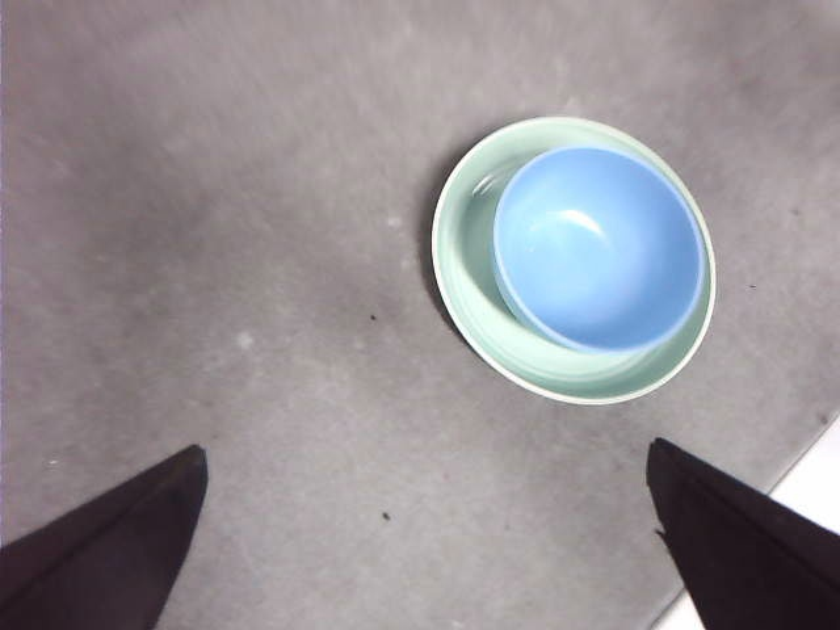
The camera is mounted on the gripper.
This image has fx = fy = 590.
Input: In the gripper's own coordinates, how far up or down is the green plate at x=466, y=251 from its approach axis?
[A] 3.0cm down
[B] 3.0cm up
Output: A
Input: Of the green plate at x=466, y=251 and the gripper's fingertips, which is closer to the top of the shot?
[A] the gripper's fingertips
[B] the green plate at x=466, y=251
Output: B
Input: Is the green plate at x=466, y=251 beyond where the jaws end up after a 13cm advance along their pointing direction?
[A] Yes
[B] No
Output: A
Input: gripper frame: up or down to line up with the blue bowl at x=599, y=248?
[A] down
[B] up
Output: A
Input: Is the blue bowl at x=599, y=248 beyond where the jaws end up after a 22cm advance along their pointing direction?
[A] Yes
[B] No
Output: A
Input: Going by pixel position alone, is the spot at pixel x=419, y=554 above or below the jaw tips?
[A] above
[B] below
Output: B
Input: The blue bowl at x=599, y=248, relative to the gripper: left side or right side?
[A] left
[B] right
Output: B
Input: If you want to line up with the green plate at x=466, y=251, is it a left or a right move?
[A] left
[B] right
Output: B
